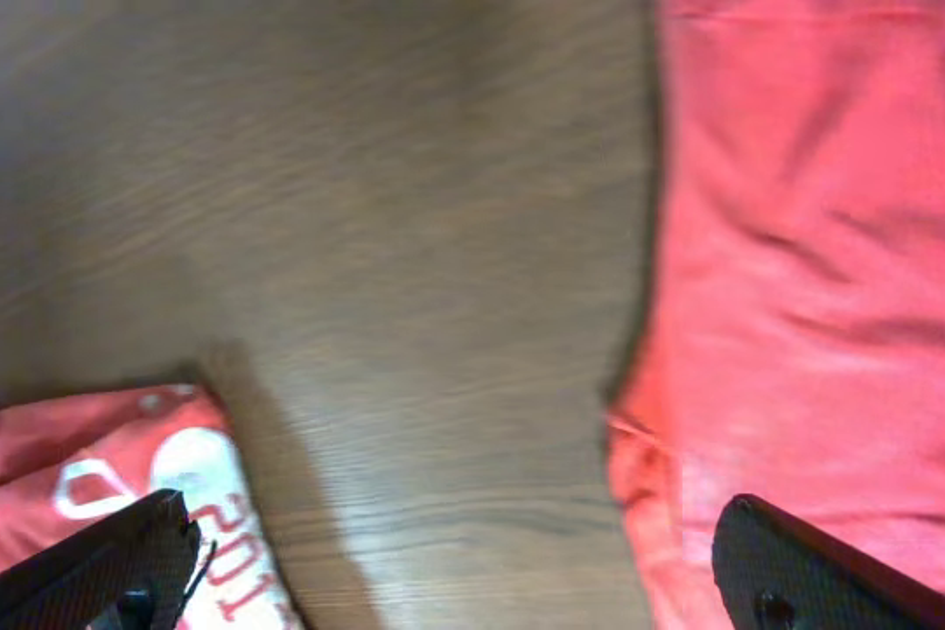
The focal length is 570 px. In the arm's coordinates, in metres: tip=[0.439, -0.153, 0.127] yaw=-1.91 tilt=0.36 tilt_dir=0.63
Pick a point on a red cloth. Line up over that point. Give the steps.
Red cloth: pixel (821, 392)
Going straight down, the gripper lands at: (558, 329)
Gap right in the picture ≈ 0.089 m
Gap up in the picture ≈ -0.013 m
Picture right, in the arm's axes = (cos(yaw), sin(yaw)) = (cos(-1.91), sin(-1.91)) = (-0.333, -0.943)
Picture up, in the arm's axes = (-sin(yaw), cos(yaw)) = (0.943, -0.333)
Move = gap right × picture right + gap up × picture up = 0.089 × (-0.333, -0.943) + (-0.013) × (0.943, -0.333) = (-0.042, -0.080) m
Target = tip + move = (0.439, -0.153) + (-0.042, -0.080) = (0.397, -0.233) m
Distance to move = √((-0.042)² + (-0.080)²) = 0.090 m
Already lined up (within 0.02 m)? 0.090 ≥ 0.02, so no
